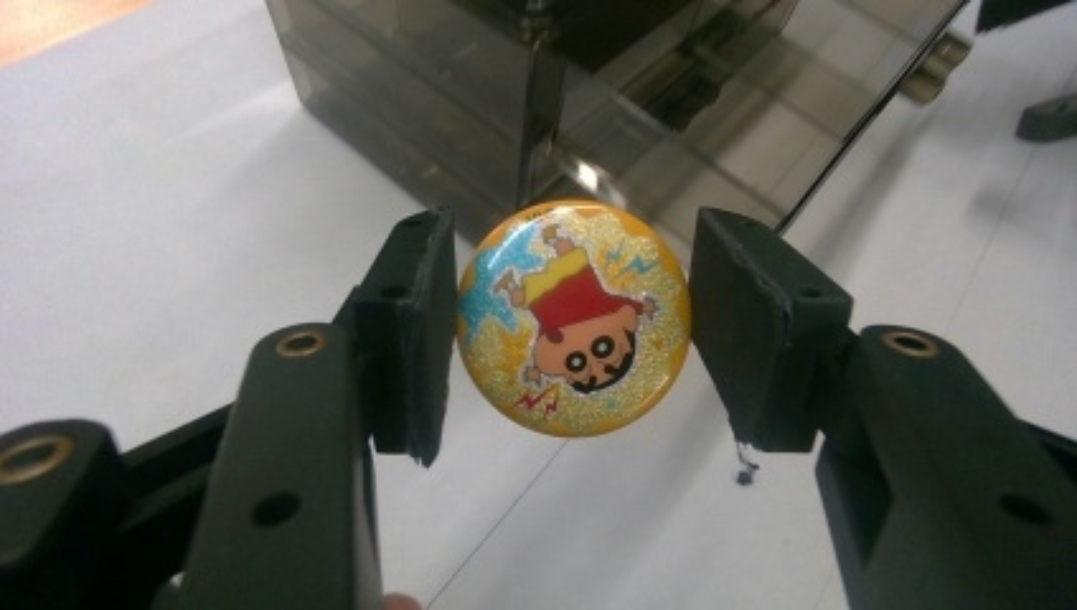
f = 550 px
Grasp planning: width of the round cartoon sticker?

4.0 centimeters.

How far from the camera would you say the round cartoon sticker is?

9.1 centimeters.

